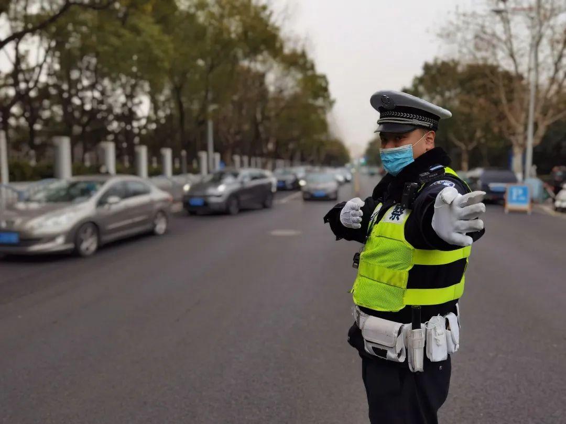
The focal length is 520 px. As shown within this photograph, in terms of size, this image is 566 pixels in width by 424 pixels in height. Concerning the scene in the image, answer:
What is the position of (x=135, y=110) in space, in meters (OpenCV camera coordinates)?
(-12.77, -8.78, 44.94)

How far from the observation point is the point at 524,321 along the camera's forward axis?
5.16m

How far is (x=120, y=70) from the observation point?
65.5 feet

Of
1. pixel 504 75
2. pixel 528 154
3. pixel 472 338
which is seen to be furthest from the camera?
pixel 504 75

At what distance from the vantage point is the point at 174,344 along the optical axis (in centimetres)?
451

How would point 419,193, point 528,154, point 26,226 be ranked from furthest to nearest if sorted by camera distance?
1. point 528,154
2. point 26,226
3. point 419,193

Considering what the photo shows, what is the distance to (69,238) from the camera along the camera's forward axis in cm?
861

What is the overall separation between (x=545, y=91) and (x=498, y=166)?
1180 inches

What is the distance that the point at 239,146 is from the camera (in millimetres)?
63031

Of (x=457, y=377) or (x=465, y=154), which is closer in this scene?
(x=457, y=377)

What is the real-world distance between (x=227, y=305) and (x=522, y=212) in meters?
15.0

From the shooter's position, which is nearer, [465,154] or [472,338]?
[472,338]

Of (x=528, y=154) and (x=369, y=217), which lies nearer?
(x=369, y=217)

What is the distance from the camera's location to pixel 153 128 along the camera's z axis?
52.0 m

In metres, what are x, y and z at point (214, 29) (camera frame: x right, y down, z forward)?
(-3.65, -9.71, 27.53)

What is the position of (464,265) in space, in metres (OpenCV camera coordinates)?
(0.73, 0.22, 2.09)

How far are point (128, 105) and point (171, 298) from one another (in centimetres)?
3427

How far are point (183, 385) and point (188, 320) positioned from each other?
1581 mm

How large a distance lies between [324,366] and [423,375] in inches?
80.8

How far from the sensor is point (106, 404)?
11.0 ft

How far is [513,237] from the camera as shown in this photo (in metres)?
11.5

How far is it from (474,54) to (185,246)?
24.7m

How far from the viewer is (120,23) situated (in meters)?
17.4
